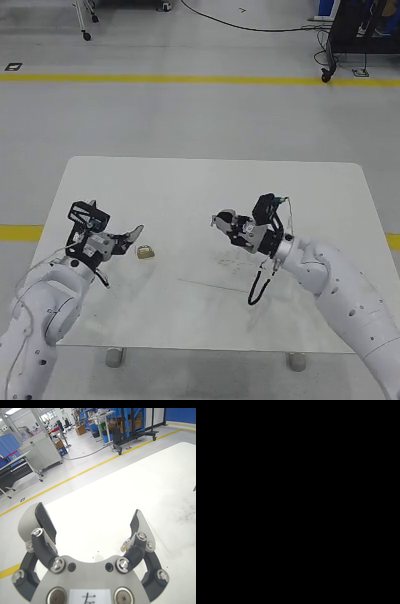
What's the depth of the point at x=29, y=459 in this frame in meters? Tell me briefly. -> Around 2.58m.
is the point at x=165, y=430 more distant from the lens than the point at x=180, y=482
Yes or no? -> yes
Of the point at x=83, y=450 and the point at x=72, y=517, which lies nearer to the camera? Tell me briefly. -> The point at x=72, y=517 is in front.
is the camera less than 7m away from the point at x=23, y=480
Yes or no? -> yes
